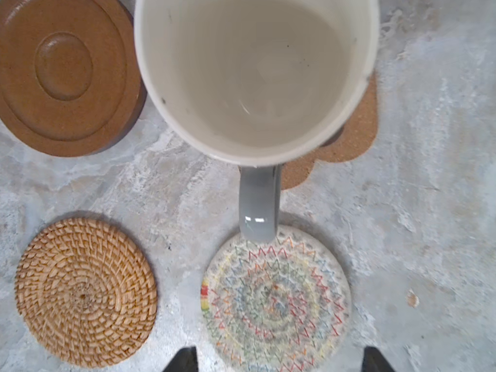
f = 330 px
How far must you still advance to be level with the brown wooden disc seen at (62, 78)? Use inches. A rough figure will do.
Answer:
7 inches
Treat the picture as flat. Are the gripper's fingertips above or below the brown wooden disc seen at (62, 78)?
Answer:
Below
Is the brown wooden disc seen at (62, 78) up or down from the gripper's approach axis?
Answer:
Up
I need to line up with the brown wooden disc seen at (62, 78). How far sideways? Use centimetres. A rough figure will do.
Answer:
Left by 14 centimetres
